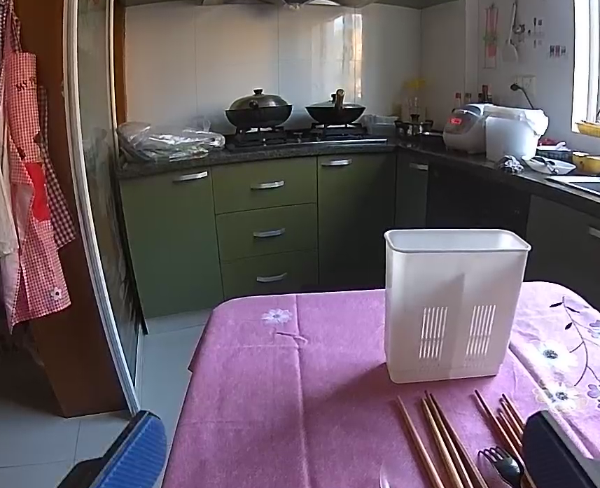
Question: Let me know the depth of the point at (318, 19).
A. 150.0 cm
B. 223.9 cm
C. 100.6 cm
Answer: B

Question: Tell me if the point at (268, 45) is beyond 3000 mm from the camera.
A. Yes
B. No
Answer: B

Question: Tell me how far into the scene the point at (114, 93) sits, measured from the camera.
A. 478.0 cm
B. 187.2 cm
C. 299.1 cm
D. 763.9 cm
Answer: B

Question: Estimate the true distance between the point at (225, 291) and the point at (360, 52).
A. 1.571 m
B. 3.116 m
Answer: A

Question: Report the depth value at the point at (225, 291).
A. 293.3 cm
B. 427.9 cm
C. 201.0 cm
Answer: C

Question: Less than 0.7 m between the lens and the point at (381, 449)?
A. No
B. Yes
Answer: B

